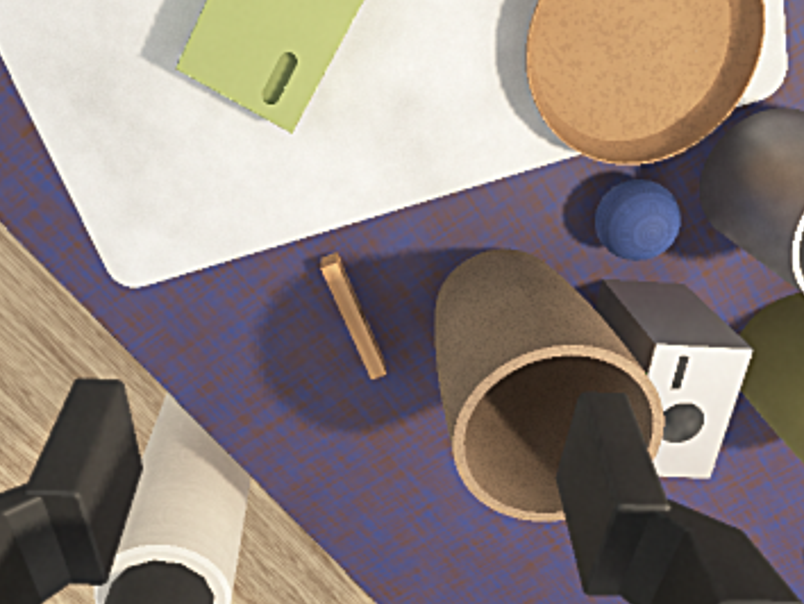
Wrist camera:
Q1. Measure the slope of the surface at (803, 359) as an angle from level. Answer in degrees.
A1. 89

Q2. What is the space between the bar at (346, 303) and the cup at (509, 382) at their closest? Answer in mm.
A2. 34

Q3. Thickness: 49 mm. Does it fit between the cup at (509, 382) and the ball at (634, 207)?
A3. no

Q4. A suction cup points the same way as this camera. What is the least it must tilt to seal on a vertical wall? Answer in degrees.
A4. 64

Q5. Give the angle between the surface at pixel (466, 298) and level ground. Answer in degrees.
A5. 86

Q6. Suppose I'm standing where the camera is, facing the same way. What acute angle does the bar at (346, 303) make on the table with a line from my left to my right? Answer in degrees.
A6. 70

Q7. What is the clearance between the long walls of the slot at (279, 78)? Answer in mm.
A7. 9

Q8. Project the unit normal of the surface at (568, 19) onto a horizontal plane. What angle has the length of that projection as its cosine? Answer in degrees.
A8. 90

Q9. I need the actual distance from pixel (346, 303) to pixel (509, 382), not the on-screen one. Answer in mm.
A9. 106

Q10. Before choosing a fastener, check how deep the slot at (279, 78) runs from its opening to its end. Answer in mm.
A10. 6

